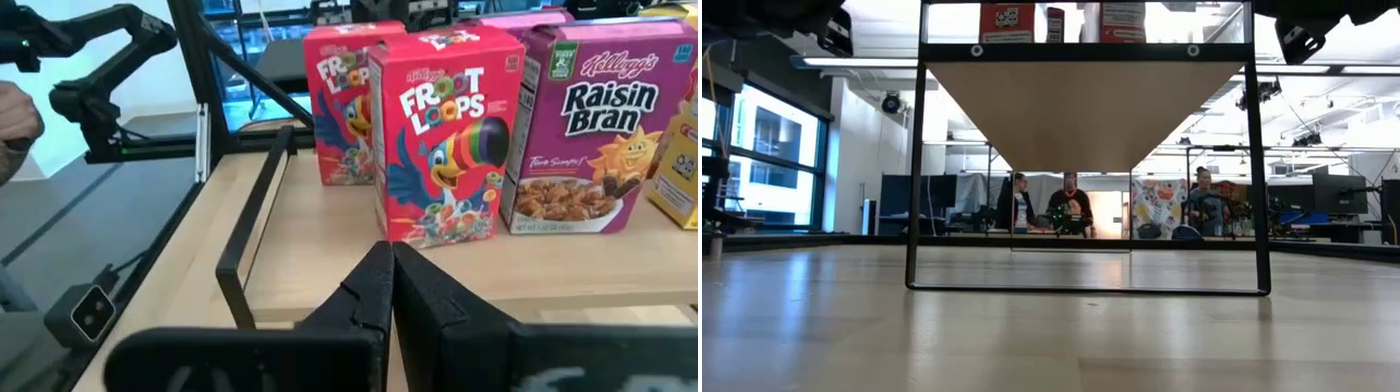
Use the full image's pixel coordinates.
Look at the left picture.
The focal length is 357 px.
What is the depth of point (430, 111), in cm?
18.6
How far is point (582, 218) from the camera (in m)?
0.231
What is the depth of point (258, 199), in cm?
24.3
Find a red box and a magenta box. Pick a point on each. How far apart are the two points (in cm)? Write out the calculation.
Red box: at (448, 130), depth ≈ 19.3 cm
Magenta box: at (588, 143), depth ≈ 20.3 cm
Gap across the image ≈ 8.5 cm
Depth gap = 20.3 - 19.3 = 1.0 cm
Distance = √(gap across the image² + depth gap²) = √(8.5² + 1.0²) = 8.6 cm
